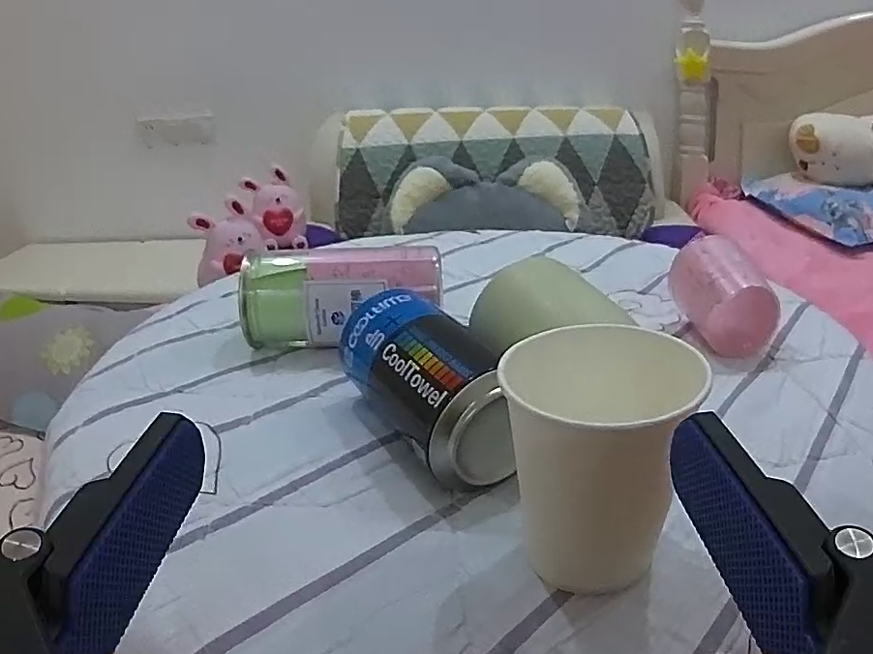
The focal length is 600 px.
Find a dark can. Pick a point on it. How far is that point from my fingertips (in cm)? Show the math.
Where the fingertips would meet: pixel (431, 405), depth ≈ 13.1 cm
Dark can: pixel (416, 362), depth ≈ 27.0 cm
Forward = object depth - fingertip depth = 27.0 - 13.1 = 13.9 cm
Right of the fingertips ≈ -0.7 cm
Down from the fingertips ≈ 1.7 cm
Total distance = √(forward² + right² + down²) = √(13.9² + (-0.7)² + 1.7²) = 14.0 cm
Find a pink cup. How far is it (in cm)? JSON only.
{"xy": [723, 291], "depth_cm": 34.6}
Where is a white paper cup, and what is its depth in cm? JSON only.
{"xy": [599, 401], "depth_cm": 22.0}
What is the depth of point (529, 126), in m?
1.245
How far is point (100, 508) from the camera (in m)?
0.074
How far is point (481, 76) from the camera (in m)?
1.343
